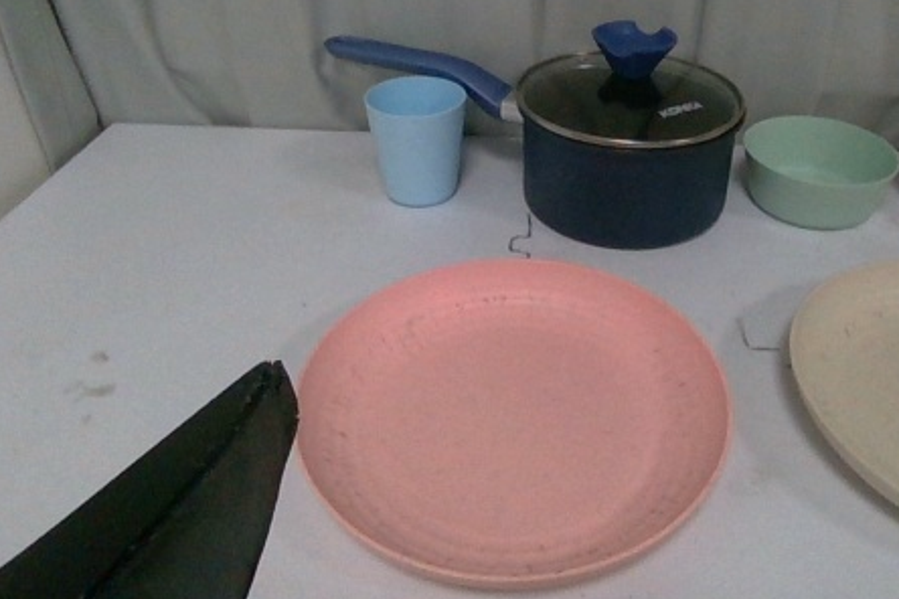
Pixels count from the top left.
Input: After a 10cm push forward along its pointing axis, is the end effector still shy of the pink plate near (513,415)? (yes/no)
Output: yes
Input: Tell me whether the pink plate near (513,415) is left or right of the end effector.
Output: left
